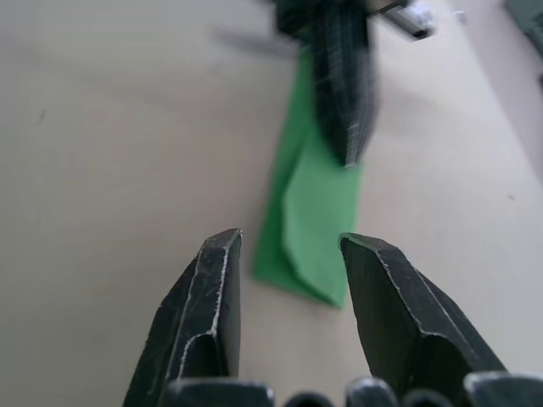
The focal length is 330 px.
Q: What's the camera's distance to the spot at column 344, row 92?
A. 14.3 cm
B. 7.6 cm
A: A
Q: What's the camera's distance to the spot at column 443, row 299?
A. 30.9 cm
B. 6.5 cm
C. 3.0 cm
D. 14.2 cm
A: B
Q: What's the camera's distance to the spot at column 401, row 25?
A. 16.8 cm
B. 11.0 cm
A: A
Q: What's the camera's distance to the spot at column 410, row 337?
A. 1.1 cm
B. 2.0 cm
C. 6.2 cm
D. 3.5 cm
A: C
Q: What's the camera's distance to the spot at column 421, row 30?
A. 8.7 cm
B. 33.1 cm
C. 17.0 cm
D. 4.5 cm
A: C
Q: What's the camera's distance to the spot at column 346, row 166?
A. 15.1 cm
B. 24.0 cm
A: A
